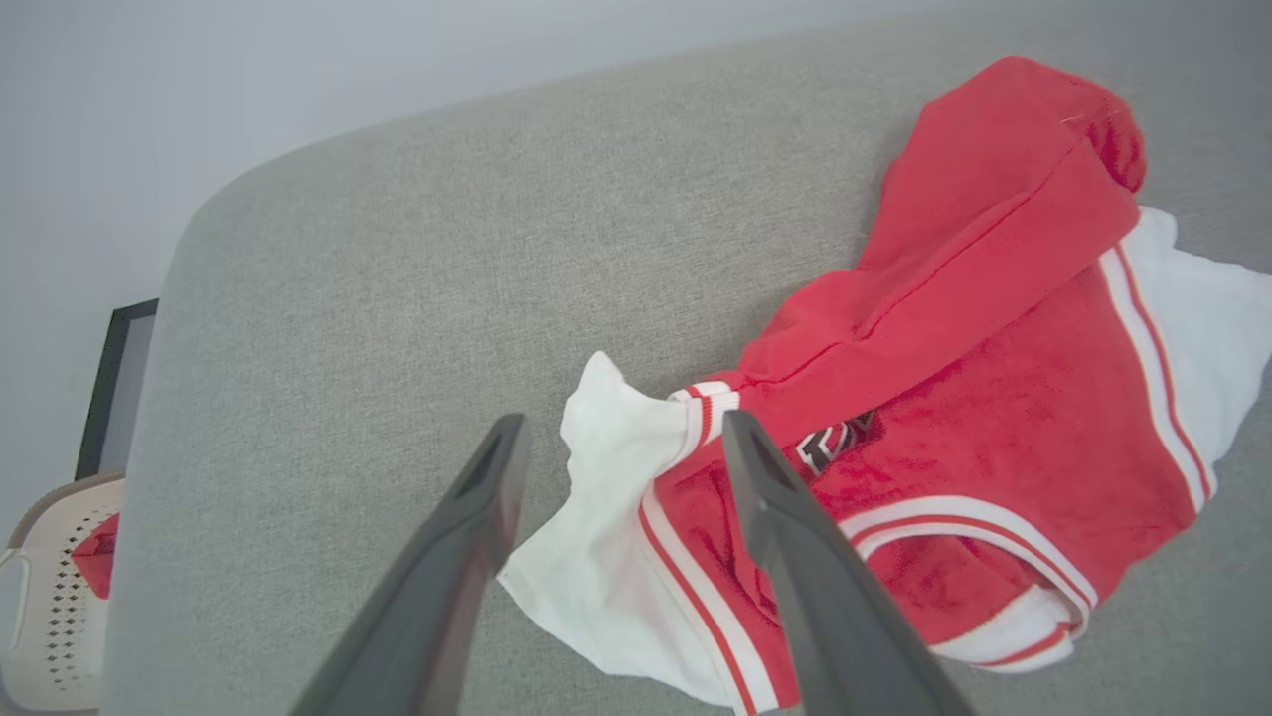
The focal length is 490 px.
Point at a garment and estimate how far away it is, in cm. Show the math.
Position in the image: (996, 384)
Opposite edges: (788, 299), (1057, 659)
Span in the image = sqrt((1057 - 788)^2 + (659 - 299)^2) = 449 px
Physical span ≈ 17.5 cm
Depth = focal length * physical span / span in the image = 490 * 17.5 / 449 = 19.1 cm
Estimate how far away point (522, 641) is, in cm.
20.8
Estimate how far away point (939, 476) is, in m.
0.185
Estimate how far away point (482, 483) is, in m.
0.081
